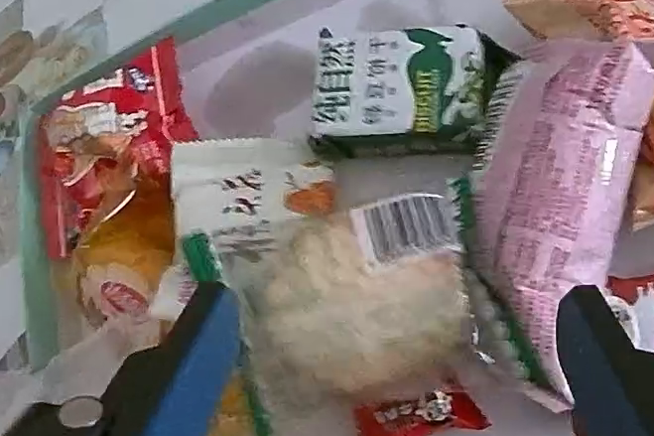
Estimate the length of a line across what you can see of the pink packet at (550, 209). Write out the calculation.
Real size ≈ 4.0 cm
Endpoints: (474, 188), (619, 228)
Size in pixels = √((619 - 474)² + (228 - 188)²) = 150 px
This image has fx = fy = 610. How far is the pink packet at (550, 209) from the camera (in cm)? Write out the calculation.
Depth = focal length · real size / size in pixels = 610 · 4.0 / 150 = 16.3 cm
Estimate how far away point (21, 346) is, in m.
0.241
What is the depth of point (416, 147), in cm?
20.1
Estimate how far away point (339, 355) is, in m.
0.140
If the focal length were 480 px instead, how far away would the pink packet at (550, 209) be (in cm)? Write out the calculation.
Depth = focal length · real size / size in pixels = 480 · 4.0 / 150 = 12.8 cm
